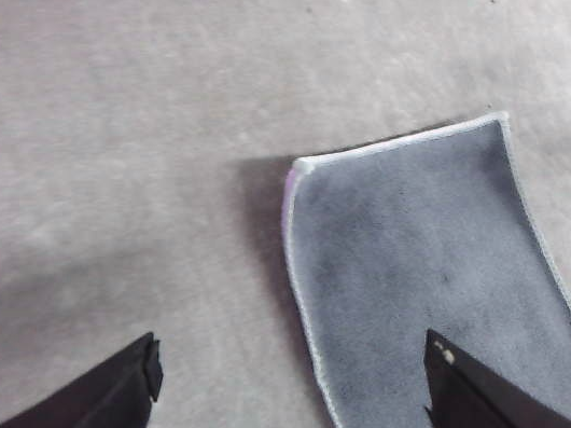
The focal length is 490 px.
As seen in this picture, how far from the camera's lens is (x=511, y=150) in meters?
0.408

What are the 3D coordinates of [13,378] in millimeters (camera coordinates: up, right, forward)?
(-66, -109, 197)

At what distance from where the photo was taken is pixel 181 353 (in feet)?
0.757

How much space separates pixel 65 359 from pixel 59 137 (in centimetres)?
10.5

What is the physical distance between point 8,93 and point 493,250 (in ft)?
1.041

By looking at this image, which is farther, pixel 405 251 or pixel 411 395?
pixel 405 251

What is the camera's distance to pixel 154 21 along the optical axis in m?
0.290

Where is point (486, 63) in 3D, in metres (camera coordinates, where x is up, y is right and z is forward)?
(0.132, 0.177, 0.435)

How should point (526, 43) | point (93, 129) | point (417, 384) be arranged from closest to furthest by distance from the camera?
point (93, 129)
point (417, 384)
point (526, 43)

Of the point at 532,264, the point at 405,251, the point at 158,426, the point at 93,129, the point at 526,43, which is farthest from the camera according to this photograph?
the point at 526,43

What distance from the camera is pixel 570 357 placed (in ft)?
1.128

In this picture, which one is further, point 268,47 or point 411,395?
point 268,47

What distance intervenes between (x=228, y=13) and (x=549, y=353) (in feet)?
1.036

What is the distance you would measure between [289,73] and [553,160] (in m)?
0.259

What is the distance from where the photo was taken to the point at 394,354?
0.279 meters

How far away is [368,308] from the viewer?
28.6cm

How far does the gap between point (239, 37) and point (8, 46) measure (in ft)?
0.431

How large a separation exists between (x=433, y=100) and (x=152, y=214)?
24.3 centimetres

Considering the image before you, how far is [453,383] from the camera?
10.2 centimetres

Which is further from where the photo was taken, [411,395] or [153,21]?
[153,21]

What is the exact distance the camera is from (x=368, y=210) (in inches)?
12.36

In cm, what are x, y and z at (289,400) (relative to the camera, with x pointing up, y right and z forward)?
(-9.4, 0.2, 24.4)

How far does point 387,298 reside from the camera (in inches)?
11.59
